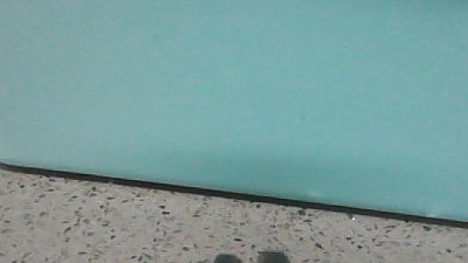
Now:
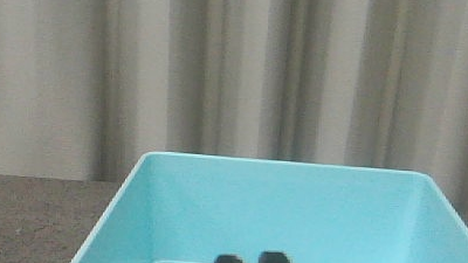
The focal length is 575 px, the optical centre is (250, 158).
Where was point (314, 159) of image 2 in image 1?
out of view
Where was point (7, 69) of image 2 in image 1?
out of view
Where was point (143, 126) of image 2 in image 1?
out of view
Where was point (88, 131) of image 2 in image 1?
out of view
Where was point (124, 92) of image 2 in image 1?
out of view
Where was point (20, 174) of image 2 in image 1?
out of view
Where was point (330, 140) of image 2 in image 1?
out of view
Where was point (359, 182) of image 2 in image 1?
out of view
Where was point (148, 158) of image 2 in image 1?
out of view
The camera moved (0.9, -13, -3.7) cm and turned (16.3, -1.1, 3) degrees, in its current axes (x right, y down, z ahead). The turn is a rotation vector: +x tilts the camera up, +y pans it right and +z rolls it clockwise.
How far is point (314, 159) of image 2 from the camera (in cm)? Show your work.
Match in image 1: out of view, so can't triangulate
Depth by eye: about 69.8 cm
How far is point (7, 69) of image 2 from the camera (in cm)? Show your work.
Match in image 1: out of view, so can't triangulate
Depth by eye: about 65.5 cm
